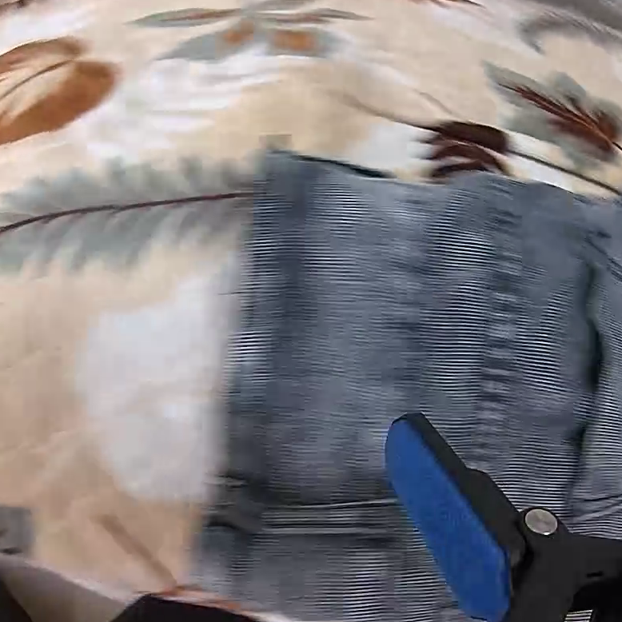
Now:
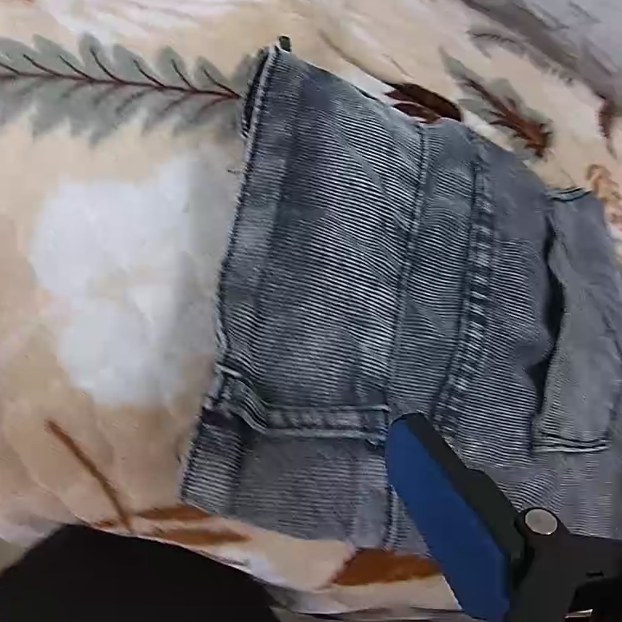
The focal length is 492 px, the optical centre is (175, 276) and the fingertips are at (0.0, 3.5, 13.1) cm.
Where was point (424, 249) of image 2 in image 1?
[434, 334]
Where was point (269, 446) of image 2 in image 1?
[266, 543]
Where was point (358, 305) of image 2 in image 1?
[357, 407]
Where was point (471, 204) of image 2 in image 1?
[490, 270]
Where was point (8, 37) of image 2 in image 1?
[44, 175]
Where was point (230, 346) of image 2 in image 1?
[231, 458]
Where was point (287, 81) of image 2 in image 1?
[281, 190]
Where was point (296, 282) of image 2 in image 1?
[294, 393]
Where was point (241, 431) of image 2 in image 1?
[237, 532]
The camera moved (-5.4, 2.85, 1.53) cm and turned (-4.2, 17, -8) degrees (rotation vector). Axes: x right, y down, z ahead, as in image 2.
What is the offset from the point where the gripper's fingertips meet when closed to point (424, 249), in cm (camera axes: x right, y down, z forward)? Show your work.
Match in image 1: (434, 334)
Lens distortion: noticeable, but triangulation still works here
Without the rotation = (434, 334) rotated by (4.2, -17, 8) degrees = (261, 316)
Shift in x = 261 - 424 = -163 px
Pixels from centre = 261 - 175 = 86 px
Depth = (focal length * move right - pixels from centre * move ahead) / shift = (492 * (-5.4) - 86 * 1.53) / (-163) = (-2656.8 - 131.58) / (-163) = -2788.38 / (-163) = 17.1 cm
Right of the camera: about 9.6 cm
Down from the camera: about -1.0 cm
From the fingertips = (right, down, depth) - fingertips = (9.6, -1.0, 17.1) - (0.0, 3.5, 13.1) = (9.6, -4.5, 4.0) cm
Between the fingers? no
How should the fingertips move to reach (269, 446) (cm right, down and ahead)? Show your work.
Match in image 1: (266, 543)
Lens distortion: noticeable, but triangulation still works here
Without the rotation = (266, 543) rotated by (4.2, -17, 8) degrees = (84, 498)
Shift in x = 84 - 269 = -185 px
Pixels from centre = 84 - 175 = -91 px
Depth = (focal length * move right - pixels from centre * move ahead) / shift = (492 * (-5.4) - (-91) * 1.53) / (-185) = (-2656.8 - (-139.23)) / (-185) = -2517.57 / (-185) = 13.6 cm
Right of the camera: about 2.7 cm
Down from the camera: about 5.0 cm
From the fingertips = (right, down, depth) - fingertips = (2.7, 5.0, 13.6) - (0.0, 3.5, 13.1) = (2.7, 1.5, 0.5) cm
Between the fingers? maybe
